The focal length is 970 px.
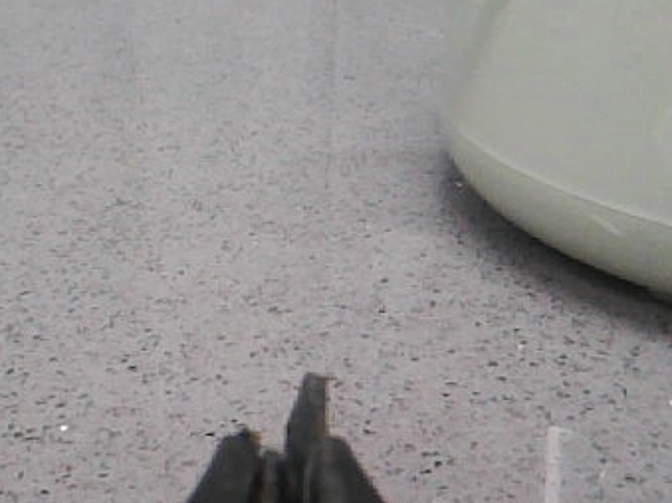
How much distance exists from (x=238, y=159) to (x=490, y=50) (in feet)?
0.443

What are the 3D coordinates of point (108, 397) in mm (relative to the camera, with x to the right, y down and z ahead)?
(-60, 38, 252)

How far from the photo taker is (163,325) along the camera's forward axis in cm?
28.5

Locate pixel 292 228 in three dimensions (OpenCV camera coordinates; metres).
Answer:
(-0.016, -0.008, 0.351)

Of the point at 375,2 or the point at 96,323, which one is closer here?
the point at 96,323

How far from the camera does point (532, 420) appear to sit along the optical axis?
25.0 cm

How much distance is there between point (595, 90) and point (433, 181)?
0.403ft

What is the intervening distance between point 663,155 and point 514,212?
0.197 feet

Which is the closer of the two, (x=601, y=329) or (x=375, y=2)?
(x=601, y=329)

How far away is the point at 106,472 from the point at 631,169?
16.3 cm

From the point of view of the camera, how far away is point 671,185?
0.270m

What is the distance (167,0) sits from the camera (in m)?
0.677

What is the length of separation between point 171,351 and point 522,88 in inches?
5.20

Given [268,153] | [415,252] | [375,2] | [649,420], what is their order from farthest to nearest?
[375,2] → [268,153] → [415,252] → [649,420]

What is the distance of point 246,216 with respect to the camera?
0.358 metres

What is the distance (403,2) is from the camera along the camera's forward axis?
2.264 ft

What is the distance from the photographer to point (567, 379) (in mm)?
269

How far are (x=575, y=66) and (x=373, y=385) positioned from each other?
10.8 cm

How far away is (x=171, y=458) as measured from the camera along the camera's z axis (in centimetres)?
23.0

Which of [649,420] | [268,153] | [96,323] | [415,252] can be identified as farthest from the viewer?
[268,153]

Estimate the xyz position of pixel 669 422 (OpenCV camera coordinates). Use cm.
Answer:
(8.5, 4.4, 25.3)

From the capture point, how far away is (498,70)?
0.310m

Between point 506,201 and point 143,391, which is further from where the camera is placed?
point 506,201
